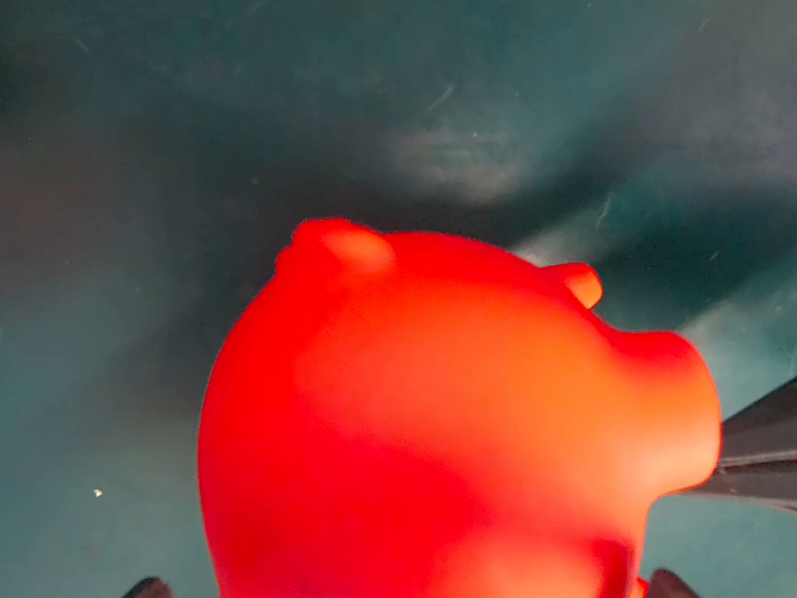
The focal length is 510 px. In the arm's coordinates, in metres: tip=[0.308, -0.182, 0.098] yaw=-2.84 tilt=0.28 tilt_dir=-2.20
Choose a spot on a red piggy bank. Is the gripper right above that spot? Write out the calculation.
Red piggy bank: pixel (445, 440)
Going straight down, the gripper lands at: (404, 562)
Gap right in the picture ~ 0.009 m
Gap up in the picture ~ 0.019 m
Picture right, in the arm's axes = (cos(yaw), sin(yaw)) = (cos(-2.84), sin(-2.84)) = (-0.955, -0.297)
Picture up, in the arm's axes = (-sin(yaw), cos(yaw)) = (0.297, -0.955)
Move = gap right * picture right + gap up * picture up = 0.009 * (-0.955, -0.297) + 0.019 * (0.297, -0.955) = (-0.003, -0.021) m
New position = tip + move = (0.308, -0.182) + (-0.003, -0.021) = (0.305, -0.203) m
Length of the move = sqrt((-0.003)**2 + (-0.021)**2) = 0.021 m
Lined up (within 0.02 m)? 0.021 >= 0.02, so no
